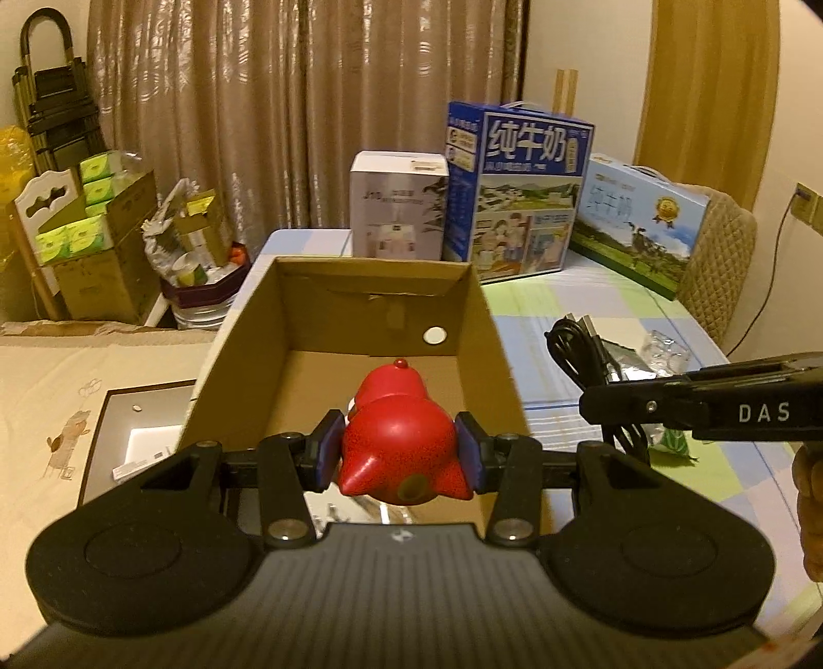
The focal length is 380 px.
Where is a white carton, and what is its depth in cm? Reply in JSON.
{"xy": [399, 206], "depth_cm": 52.2}
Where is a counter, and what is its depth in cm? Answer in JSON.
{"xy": [566, 304], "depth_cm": 58.7}
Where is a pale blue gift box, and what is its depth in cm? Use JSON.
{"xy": [638, 222], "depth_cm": 60.9}
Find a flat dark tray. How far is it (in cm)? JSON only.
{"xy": [111, 427], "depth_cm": 55.0}
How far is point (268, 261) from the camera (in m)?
0.640
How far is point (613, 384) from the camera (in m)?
0.161
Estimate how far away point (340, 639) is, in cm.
3.6
